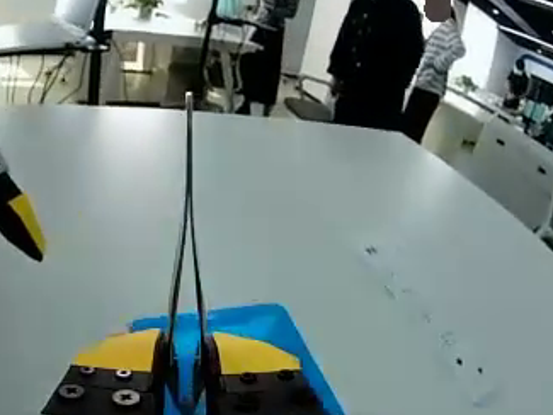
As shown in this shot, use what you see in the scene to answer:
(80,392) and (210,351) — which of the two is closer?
(80,392)

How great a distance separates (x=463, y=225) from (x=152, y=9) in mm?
2978

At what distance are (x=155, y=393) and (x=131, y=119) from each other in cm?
65.6

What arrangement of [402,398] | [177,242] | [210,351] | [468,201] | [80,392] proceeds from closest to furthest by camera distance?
[80,392] → [210,351] → [402,398] → [177,242] → [468,201]

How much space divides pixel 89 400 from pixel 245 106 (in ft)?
8.049

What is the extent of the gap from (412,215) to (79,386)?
62.6cm

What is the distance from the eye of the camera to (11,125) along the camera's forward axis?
0.490 m

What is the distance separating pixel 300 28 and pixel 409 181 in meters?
4.130

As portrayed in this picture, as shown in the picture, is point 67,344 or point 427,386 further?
point 427,386

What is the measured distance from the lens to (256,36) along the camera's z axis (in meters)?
2.210

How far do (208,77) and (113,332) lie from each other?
7.623ft

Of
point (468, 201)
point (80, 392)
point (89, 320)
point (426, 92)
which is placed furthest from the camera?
point (426, 92)

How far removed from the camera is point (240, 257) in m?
0.401

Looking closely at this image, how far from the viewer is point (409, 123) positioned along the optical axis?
2.374m

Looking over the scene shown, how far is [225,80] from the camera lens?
7.537ft

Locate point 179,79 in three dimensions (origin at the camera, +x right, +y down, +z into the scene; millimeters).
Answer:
(-762, -1044, 2711)

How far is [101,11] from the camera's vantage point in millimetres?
748

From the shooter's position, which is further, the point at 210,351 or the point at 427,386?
the point at 427,386

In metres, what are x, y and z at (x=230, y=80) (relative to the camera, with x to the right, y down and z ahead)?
(-0.287, -0.845, 2.290)

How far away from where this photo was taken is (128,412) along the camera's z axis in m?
0.062

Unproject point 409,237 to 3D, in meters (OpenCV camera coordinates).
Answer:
(0.214, 0.050, 0.549)

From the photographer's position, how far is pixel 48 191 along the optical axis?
0.384 meters

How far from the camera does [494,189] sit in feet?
7.037
